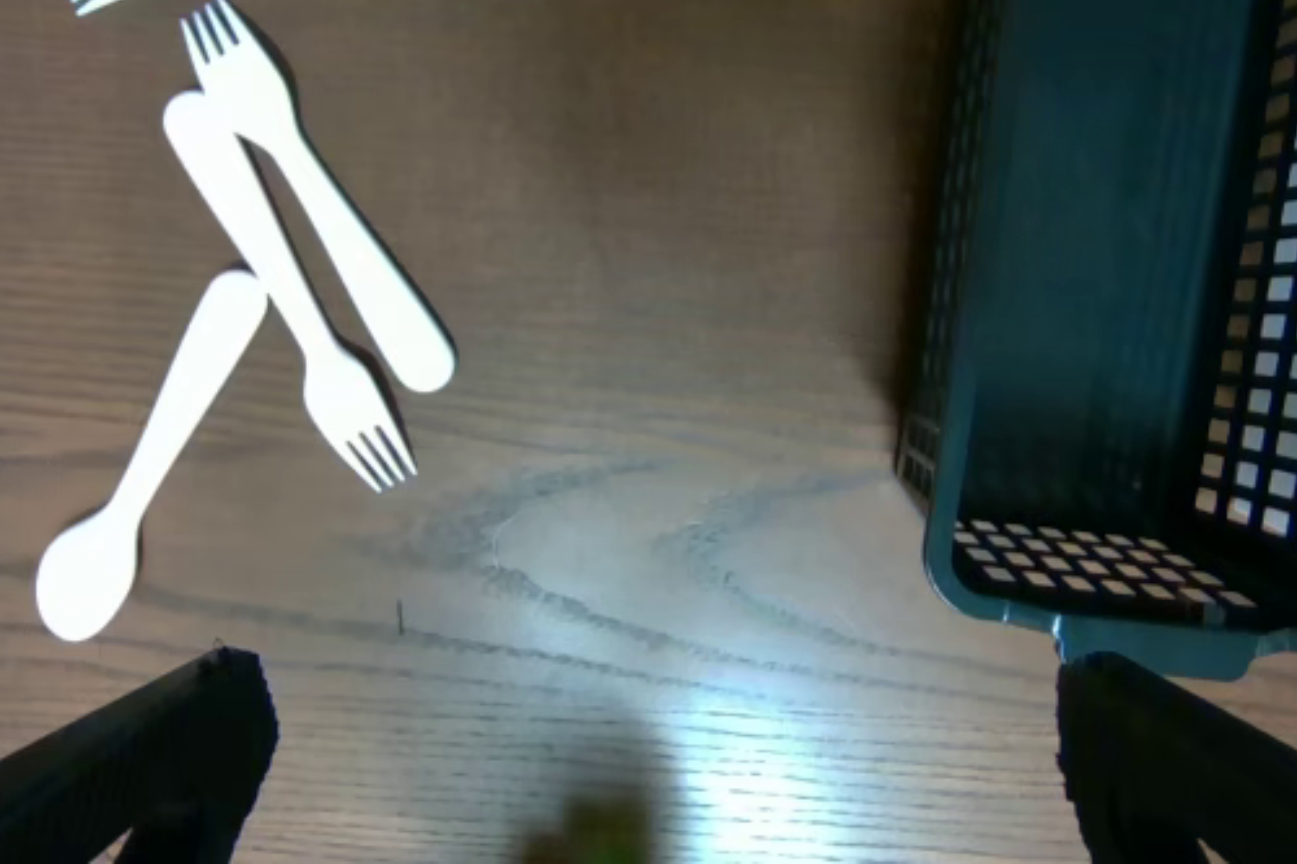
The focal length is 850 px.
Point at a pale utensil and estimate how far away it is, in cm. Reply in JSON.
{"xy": [89, 564], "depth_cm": 32.2}
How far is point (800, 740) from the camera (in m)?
0.33
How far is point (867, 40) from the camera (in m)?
0.30
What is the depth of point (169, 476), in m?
0.32
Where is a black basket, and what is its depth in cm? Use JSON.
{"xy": [1212, 107], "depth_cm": 30.0}
